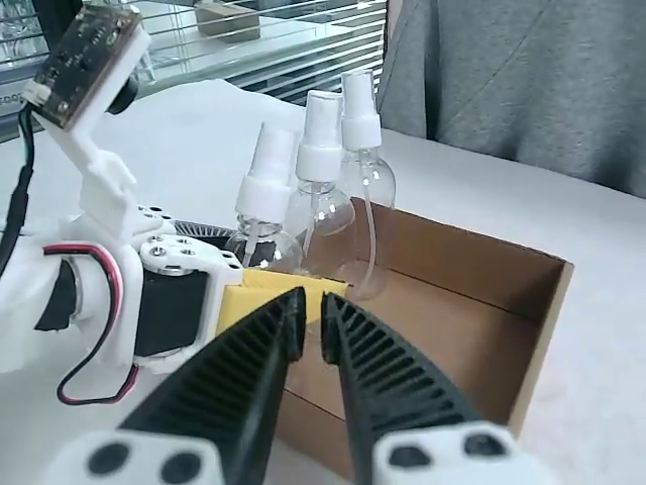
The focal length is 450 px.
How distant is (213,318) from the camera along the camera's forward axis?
0.185m

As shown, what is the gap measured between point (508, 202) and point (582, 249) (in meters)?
0.090

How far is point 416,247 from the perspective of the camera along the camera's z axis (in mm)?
356

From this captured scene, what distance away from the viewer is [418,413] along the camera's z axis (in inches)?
3.43

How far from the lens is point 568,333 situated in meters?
0.329

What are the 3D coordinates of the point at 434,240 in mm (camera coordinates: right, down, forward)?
(77, -1, 345)

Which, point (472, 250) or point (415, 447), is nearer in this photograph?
point (415, 447)

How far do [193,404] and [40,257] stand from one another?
104 mm

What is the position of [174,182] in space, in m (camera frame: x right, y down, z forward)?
(-0.170, -0.065, 0.488)

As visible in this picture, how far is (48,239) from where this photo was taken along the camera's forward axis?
0.167m

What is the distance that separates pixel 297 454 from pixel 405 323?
124 millimetres

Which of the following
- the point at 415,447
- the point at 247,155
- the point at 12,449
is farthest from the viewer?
the point at 247,155

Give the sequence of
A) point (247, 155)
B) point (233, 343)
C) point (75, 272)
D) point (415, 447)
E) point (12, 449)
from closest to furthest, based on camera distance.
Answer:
point (415, 447) → point (233, 343) → point (75, 272) → point (12, 449) → point (247, 155)

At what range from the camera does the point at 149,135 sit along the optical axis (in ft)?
1.935

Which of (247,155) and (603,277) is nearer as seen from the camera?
(603,277)

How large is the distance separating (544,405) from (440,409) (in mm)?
228

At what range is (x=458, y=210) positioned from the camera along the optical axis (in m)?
0.467

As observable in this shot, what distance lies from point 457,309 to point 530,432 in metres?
0.104

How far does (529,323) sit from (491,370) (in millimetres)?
57

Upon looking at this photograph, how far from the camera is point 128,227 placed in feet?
0.541

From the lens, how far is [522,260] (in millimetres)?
317

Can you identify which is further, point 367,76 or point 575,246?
point 575,246

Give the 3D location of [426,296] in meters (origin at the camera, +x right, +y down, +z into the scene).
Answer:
(0.074, 0.042, 0.356)
